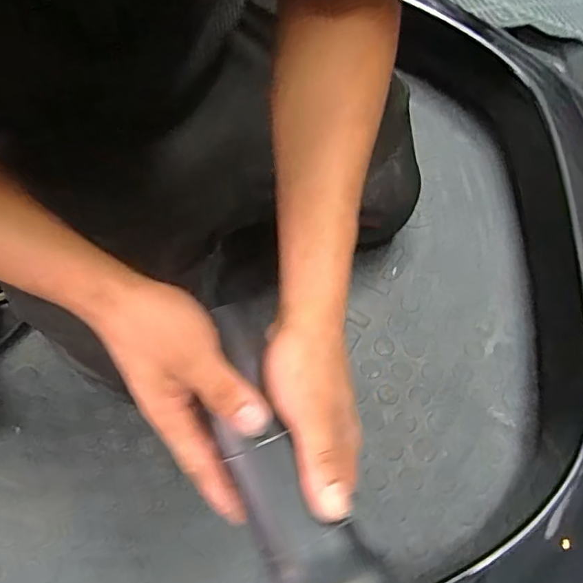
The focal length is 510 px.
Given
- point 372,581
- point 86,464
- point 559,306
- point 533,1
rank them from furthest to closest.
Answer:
point 533,1 → point 559,306 → point 86,464 → point 372,581

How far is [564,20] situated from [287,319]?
3.331 feet

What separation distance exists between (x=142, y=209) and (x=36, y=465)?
0.271m

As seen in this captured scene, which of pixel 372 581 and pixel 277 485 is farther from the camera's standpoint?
pixel 277 485

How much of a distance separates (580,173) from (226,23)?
0.452 meters

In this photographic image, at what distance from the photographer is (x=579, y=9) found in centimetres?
105.3

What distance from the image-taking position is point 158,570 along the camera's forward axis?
44.5 centimetres

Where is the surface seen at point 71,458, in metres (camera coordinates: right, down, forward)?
(-0.215, 0.167, 0.494)

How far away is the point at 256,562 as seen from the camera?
1.478ft

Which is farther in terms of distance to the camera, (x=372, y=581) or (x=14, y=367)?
(x=14, y=367)

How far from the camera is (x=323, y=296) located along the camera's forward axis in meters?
0.312

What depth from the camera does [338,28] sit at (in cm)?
33.4

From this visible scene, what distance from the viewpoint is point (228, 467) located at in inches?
11.93

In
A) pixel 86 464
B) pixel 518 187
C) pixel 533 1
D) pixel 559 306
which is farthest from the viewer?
pixel 533 1

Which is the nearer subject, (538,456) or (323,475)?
(323,475)

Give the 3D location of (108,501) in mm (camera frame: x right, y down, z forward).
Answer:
(-174, 202, 475)

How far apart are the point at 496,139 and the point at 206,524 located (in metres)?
0.650

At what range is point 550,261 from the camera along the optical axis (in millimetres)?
595

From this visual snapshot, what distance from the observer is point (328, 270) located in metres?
0.317

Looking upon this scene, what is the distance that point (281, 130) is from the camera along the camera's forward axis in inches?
13.80

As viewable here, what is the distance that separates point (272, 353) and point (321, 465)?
0.071 m

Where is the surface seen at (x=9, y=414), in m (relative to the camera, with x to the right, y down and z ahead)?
(-0.284, 0.127, 0.513)

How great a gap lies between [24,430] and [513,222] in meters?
0.638
